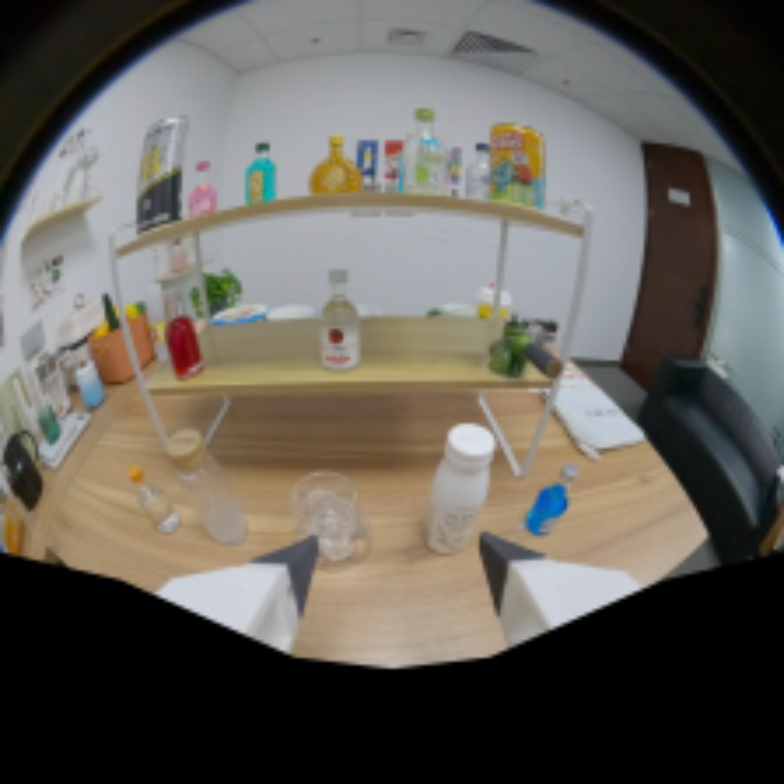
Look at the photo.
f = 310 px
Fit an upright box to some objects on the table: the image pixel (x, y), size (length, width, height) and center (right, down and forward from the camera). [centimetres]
- white plastic bottle: [460, 488]; [4.7, 3.4, 15.4]; [5.7, 10.5, 26.6] cm
- white plastic bottle: [222, 516]; [4.5, 3.0, 14.4]; [-17.8, 10.9, 25.6] cm
- small blue bottle: [547, 505]; [3.9, 2.2, 10.0]; [17.7, 12.6, 29.0] cm
- clear drinking glass: [327, 509]; [7.0, 6.4, 7.2]; [-6.4, 13.5, 28.9] cm

